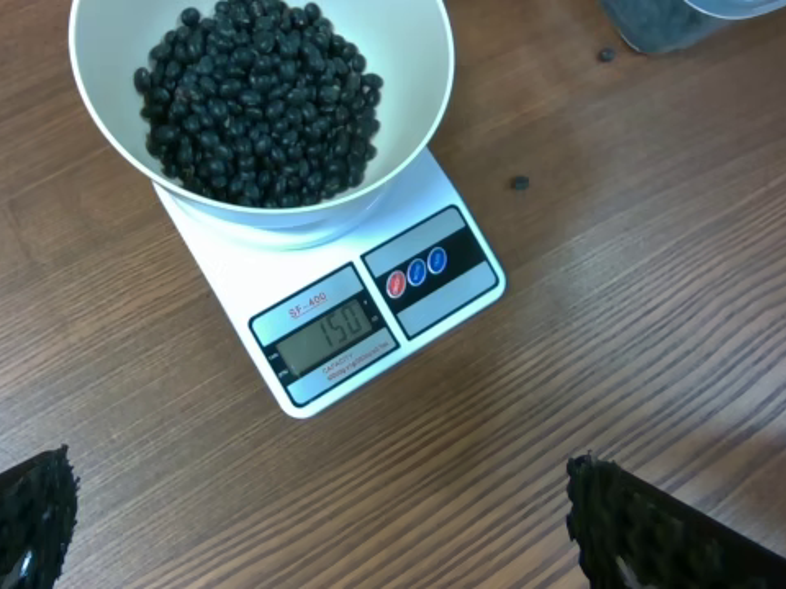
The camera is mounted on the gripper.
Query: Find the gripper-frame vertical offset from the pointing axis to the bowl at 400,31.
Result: up: 7.4 cm
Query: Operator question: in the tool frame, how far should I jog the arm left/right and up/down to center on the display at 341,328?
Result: right: 0.4 cm, down: 7.3 cm
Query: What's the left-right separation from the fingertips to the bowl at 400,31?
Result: right: 3.5 cm
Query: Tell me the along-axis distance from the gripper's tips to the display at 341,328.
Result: around 18.5 cm
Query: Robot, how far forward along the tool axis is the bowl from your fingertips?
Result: around 23.6 cm
